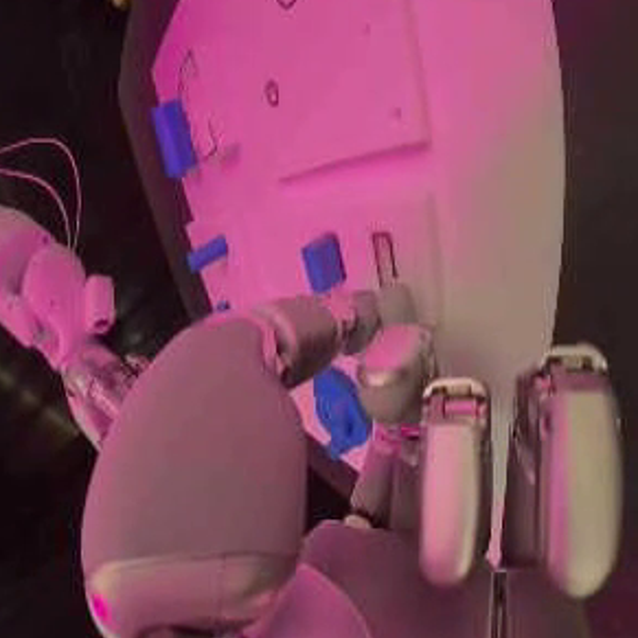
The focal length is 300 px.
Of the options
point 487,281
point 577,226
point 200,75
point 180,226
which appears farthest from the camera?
point 180,226

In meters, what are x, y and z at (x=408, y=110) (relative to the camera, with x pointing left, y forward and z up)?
(-0.036, 0.111, 0.070)

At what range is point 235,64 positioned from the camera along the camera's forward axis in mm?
178

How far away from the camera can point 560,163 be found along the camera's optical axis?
0.266 feet

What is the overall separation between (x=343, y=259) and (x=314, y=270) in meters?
0.019

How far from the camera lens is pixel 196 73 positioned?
192 millimetres

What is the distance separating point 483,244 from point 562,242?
0.109ft

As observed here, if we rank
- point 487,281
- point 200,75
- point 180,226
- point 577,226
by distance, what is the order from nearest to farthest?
point 577,226, point 487,281, point 200,75, point 180,226

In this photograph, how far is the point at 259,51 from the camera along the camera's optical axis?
156 millimetres

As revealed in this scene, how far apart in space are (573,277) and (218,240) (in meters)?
0.272

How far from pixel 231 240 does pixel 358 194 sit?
0.556 feet

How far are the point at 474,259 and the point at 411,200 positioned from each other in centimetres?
3.6

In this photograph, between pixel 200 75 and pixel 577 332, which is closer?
pixel 577 332

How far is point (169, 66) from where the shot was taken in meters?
0.257

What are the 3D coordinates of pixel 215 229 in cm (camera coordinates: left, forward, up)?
(10.9, 30.3, 7.7)

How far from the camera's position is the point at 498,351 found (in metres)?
0.127

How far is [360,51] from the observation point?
0.113m

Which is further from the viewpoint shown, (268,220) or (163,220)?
(163,220)

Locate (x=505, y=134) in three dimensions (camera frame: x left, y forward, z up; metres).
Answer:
(-0.068, 0.091, 0.057)

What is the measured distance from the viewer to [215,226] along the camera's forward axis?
0.990ft

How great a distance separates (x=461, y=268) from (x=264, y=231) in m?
0.158

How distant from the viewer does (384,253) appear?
0.489 feet

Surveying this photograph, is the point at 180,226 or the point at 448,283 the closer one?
the point at 448,283
